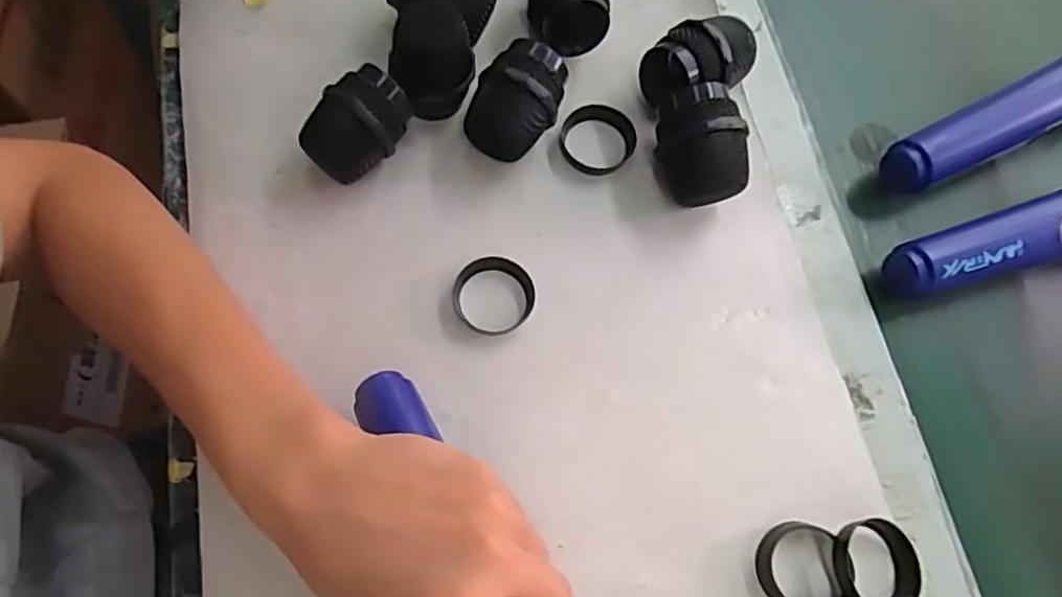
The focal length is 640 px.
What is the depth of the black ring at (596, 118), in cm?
38.5
